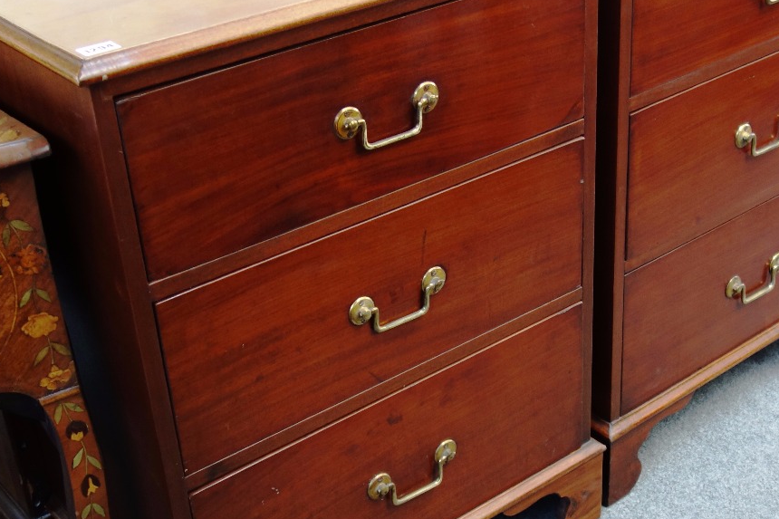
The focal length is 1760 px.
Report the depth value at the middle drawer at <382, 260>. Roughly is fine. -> 1.7 m.
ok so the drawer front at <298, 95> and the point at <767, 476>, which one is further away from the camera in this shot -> The point at <767, 476>.
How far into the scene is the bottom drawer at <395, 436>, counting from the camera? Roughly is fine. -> 1.8 m.
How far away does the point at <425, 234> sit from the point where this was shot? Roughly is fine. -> 1.8 m.
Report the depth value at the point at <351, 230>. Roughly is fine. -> 1.7 m.
